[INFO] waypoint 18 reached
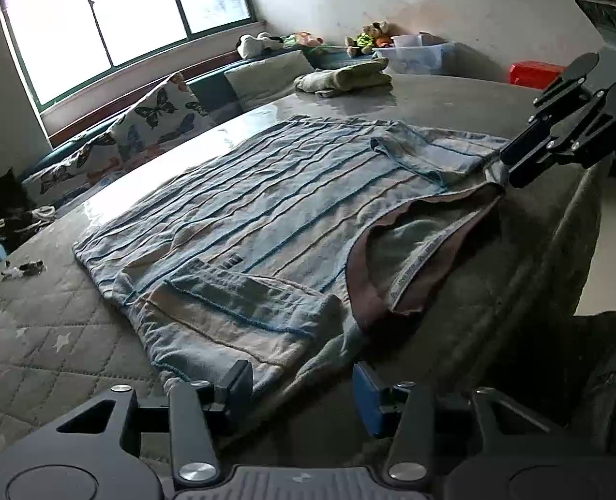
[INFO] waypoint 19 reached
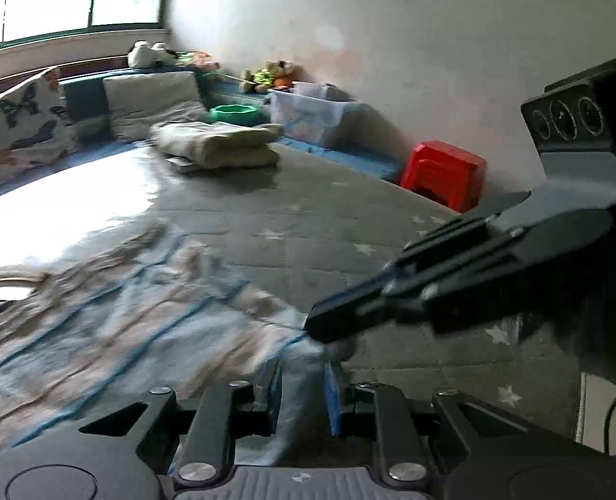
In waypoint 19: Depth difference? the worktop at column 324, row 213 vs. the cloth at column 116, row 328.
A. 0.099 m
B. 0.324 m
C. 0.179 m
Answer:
C
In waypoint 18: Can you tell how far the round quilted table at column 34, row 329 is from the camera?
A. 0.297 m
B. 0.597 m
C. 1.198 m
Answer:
A
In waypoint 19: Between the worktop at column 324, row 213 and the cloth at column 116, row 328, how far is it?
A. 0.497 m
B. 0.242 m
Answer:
B
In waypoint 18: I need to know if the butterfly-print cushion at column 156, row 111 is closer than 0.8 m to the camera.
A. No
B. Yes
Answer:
A
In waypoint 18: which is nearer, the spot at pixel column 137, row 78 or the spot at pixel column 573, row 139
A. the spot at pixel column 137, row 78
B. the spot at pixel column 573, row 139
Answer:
B
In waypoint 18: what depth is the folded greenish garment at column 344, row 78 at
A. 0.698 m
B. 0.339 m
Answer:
A
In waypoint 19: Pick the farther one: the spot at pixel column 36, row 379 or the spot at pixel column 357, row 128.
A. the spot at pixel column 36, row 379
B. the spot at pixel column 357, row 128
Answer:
B
